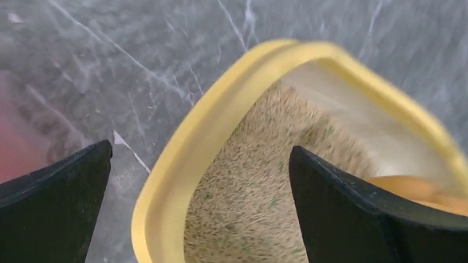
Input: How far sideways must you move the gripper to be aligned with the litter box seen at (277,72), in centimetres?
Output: 5.7 cm to the right.
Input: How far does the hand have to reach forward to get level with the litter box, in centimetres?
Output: 10.4 cm.
